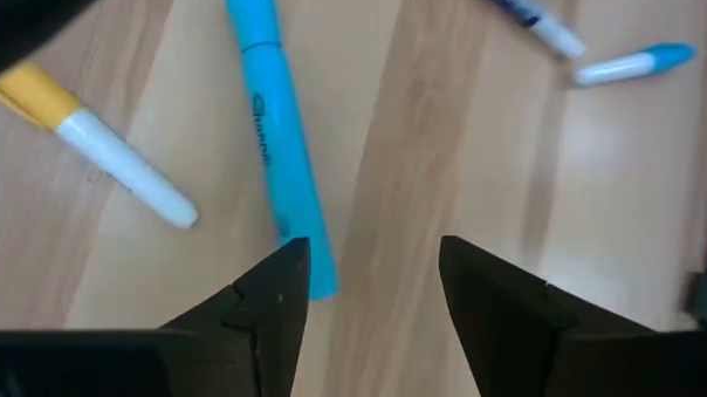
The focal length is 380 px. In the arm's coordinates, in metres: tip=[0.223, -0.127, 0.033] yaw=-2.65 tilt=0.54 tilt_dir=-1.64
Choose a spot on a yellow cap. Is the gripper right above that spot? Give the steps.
Yellow cap: pixel (38, 95)
Spot straight below the gripper: (333, 247)
Gap right in the image ≈ -0.100 m
Gap up in the image ≈ 0.049 m
Image right, in the arm's axes = (cos(yaw), sin(yaw)) = (cos(-2.65), sin(-2.65)) = (-0.882, -0.472)
Image up, in the arm's axes = (-sin(yaw), cos(yaw)) = (0.472, -0.882)
Move = gap right × image right + gap up × image up = -0.100 × (-0.882, -0.472) + 0.049 × (0.472, -0.882) = (0.111, 0.004) m
New position = tip + move = (0.223, -0.127) + (0.111, 0.004) = (0.334, -0.123) m
Distance to move = √(0.111² + 0.004²) = 0.111 m
Lined up (within 0.02 m)? 0.111 ≥ 0.02, so no
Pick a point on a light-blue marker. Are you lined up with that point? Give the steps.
Light-blue marker: pixel (274, 128)
Spot straight below the gripper: (333, 247)
Gap right in the image ≈ -0.027 m
Gap up in the image ≈ 0.044 m
Image right, in the arm's axes = (cos(yaw), sin(yaw)) = (cos(-2.65), sin(-2.65)) = (-0.882, -0.472)
Image up, in the arm's axes = (-sin(yaw), cos(yaw)) = (0.472, -0.882)
Move = gap right × image right + gap up × image up = -0.027 × (-0.882, -0.472) + 0.044 × (0.472, -0.882) = (0.045, -0.026) m
New position = tip + move = (0.223, -0.127) + (0.045, -0.026) = (0.268, -0.153) m
Distance to move = √(0.045² + (-0.026)²) = 0.052 m
Lined up (within 0.02 m)? 0.052 ≥ 0.02, so no
